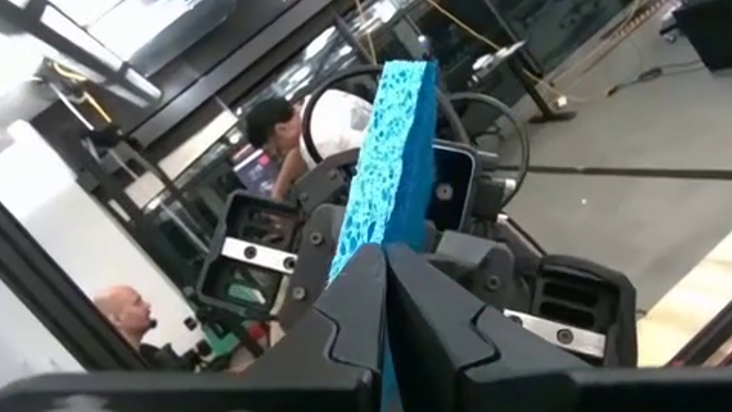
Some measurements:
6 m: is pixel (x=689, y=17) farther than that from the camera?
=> no
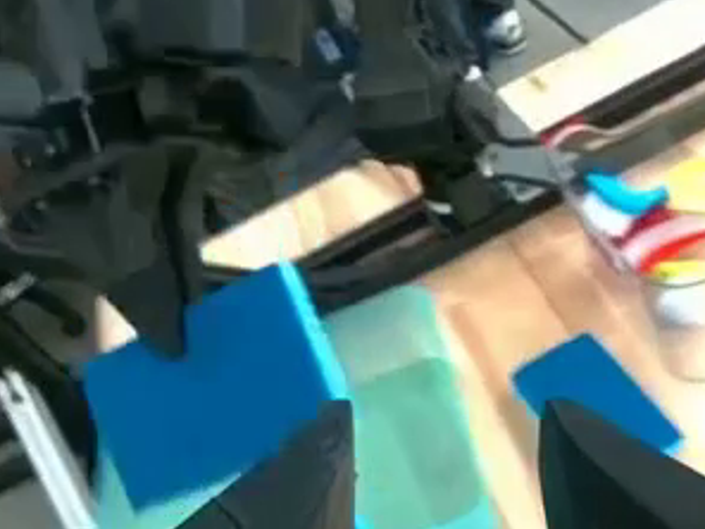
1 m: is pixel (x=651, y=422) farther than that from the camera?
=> no
